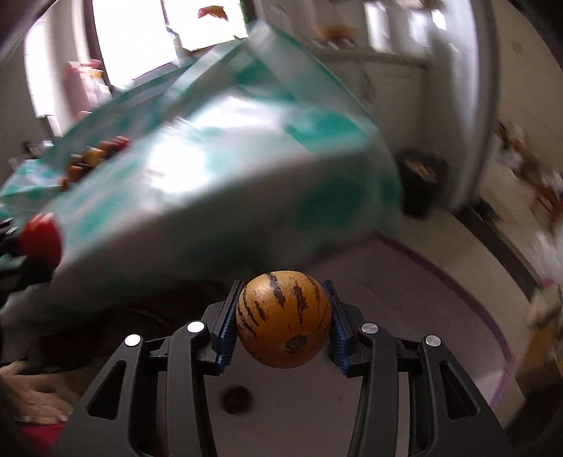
Pixel (137,212) has a depth from the camera of thirteen centimetres.
Pixel (349,362) has a depth from the camera of six centimetres.
Pixel (337,126) has a depth from the camera of seventeen centimetres.
Pixel (443,142) has a depth from the camera of seventy-eight centimetres.
Pixel (411,347) has a depth from the camera of seven centimetres.
